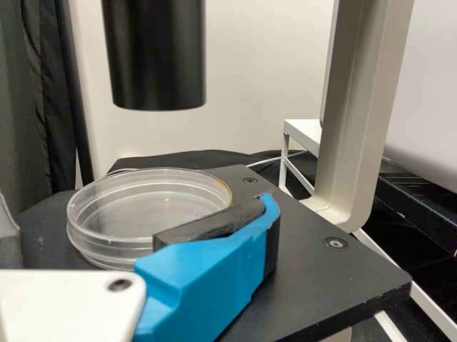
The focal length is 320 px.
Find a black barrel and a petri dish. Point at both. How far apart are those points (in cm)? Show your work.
Black barrel: pixel (154, 35), depth ≈ 12.9 cm
Petri dish: pixel (108, 236), depth ≈ 14.7 cm
Offset across the image ≈ 8.8 cm
Depth offset = 14.7 - 12.9 = 1.8 cm
Distance = √(offset across the image² + depth offset²) = √(8.8² + 1.8²) = 9.0 cm
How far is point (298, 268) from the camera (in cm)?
15.7
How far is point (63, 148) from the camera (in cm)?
82.5
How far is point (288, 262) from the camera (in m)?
0.16
